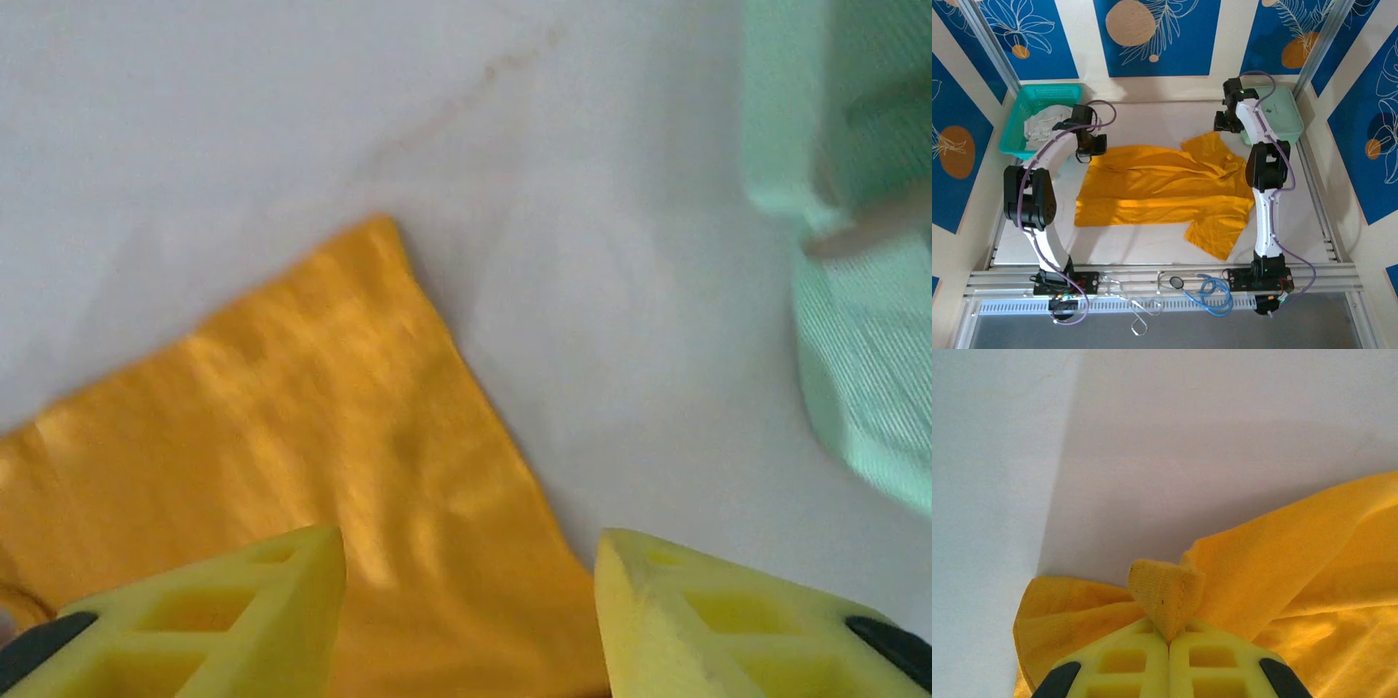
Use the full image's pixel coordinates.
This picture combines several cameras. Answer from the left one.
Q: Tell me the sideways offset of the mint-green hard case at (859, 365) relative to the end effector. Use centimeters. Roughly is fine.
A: Right by 8 centimeters.
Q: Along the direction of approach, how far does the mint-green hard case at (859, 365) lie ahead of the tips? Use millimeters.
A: 33 millimeters.
